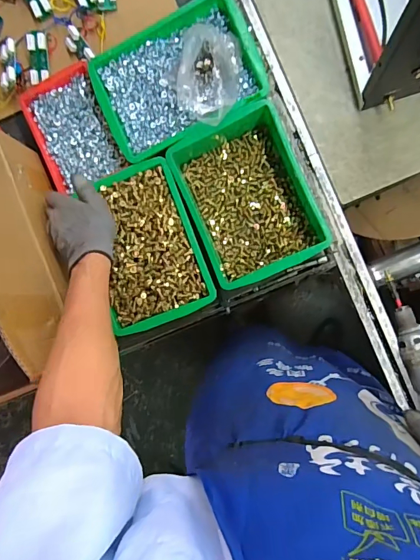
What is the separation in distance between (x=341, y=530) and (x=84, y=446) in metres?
0.179

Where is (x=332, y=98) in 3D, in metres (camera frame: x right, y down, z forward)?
(0.199, -0.296, 0.694)

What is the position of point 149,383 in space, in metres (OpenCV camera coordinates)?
(-0.225, 0.382, 1.472)

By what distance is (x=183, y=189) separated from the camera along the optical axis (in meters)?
0.640

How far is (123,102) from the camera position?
0.677m

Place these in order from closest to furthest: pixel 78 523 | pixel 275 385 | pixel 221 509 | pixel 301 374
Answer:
pixel 78 523
pixel 221 509
pixel 275 385
pixel 301 374

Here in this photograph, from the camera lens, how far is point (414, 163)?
0.670m

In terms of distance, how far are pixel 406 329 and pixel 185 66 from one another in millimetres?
497

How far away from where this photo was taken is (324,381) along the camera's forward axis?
1.809 ft

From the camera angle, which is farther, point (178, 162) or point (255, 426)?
point (178, 162)

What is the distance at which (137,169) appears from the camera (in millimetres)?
653

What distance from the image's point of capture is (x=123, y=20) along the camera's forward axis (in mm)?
724

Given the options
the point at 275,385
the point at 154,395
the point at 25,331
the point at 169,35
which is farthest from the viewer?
the point at 154,395

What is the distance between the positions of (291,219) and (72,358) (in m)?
0.424

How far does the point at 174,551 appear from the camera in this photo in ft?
0.708

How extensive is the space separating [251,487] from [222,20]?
0.666 meters

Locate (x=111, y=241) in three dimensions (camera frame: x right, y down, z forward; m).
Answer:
(-0.134, -0.052, 0.549)

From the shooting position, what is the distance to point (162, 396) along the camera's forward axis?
148.3 centimetres

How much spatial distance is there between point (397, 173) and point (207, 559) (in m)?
0.630

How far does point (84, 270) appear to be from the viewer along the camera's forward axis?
0.495 m

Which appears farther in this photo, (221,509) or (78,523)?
(221,509)

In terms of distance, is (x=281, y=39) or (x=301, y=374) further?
(x=281, y=39)

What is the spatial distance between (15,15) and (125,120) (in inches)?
11.99
